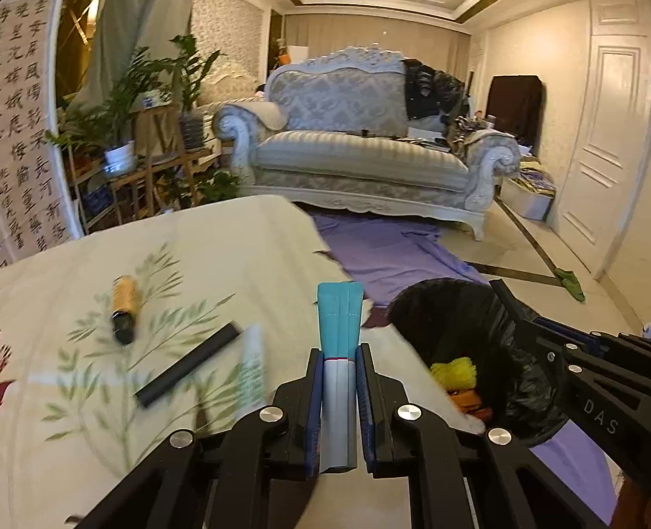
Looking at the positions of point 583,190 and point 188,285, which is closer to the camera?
point 188,285

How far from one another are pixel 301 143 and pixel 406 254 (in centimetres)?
85.9

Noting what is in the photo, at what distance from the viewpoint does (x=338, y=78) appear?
6.404ft

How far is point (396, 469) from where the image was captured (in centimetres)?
6.0

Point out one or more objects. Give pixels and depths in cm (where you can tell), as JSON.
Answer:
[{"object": "purple sheet", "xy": [397, 255], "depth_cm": 148.9}, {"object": "cloth", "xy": [227, 262], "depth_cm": 29.7}, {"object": "blurred white tube", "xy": [251, 378], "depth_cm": 17.3}, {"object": "amber bottle", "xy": [124, 306], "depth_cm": 20.9}, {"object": "printed tablecloth", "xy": [47, 442]}, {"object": "teal-and-white tube", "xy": [340, 346], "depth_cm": 12.4}]

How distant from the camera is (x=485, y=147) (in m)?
1.46

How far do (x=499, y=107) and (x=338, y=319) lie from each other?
4.19m

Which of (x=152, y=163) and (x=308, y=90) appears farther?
(x=308, y=90)

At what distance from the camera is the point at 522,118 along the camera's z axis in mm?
2423

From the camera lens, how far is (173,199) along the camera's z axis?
138.5 centimetres

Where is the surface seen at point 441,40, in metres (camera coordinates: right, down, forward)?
(2.154, -4.432, 4.174)

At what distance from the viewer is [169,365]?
0.19 m

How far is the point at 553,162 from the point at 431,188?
1750 millimetres

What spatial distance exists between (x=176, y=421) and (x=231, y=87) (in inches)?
154.26

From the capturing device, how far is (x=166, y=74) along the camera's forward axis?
1.10 metres

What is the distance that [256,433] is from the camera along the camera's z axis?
0.07m

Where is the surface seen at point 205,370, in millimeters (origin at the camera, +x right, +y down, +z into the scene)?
(-86, 74, 187)

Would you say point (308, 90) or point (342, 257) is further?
point (308, 90)
